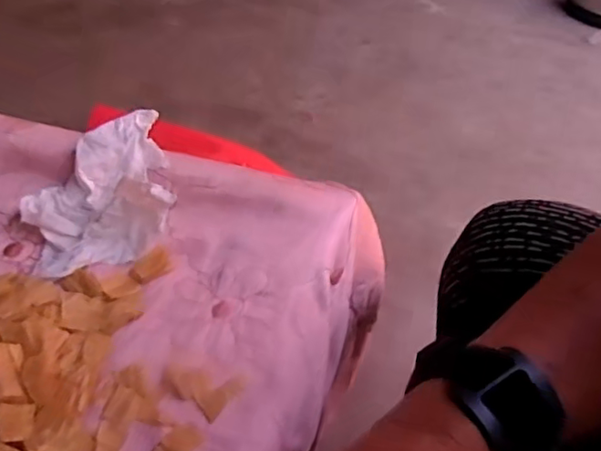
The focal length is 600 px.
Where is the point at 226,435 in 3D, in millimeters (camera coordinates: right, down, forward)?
(-37, 104, 298)

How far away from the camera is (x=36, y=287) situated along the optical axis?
0.344 metres

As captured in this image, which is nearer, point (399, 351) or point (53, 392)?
point (53, 392)

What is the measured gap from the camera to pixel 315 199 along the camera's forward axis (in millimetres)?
392

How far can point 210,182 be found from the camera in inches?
15.85

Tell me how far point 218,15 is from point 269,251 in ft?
3.547

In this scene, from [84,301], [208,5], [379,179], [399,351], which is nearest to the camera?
[84,301]

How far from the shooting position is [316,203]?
0.390 meters

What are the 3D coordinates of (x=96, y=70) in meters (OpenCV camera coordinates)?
(-0.403, -0.305, 1.180)

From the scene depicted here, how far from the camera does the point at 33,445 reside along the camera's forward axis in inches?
10.85

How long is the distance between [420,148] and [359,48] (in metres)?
0.354

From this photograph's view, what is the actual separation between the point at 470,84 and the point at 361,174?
416mm

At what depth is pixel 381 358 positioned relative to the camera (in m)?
0.788

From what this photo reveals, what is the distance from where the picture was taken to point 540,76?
1279 millimetres

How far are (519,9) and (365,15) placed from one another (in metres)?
0.445

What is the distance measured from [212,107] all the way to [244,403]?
847mm

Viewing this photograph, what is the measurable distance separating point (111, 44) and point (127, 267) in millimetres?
995

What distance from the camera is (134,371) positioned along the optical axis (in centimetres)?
31.3

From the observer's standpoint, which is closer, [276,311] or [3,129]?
[276,311]

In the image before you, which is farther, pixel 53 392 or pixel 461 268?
pixel 461 268

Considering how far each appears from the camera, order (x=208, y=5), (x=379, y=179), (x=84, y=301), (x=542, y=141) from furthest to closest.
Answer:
(x=208, y=5), (x=542, y=141), (x=379, y=179), (x=84, y=301)

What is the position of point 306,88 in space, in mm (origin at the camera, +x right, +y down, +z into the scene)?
(13, -270, 1173)

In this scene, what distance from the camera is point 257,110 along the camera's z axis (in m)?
1.099
